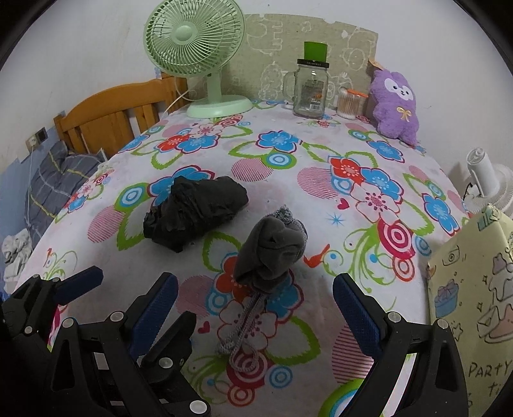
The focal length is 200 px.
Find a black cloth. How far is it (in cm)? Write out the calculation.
Pixel: (195, 207)
Opposite edges: (174, 180), (207, 231)
Size in the image = √((207 - 174)² + (231 - 180)²) = 61 px
Physical size ≈ 5.3 cm
Distance from the camera = focal length × physical size / size in the image = 200 × 5.3 / 61 = 17.4 cm
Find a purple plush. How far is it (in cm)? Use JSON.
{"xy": [394, 110], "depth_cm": 32.0}
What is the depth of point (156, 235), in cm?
15.2
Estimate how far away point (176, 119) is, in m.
0.413
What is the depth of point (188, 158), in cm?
27.4
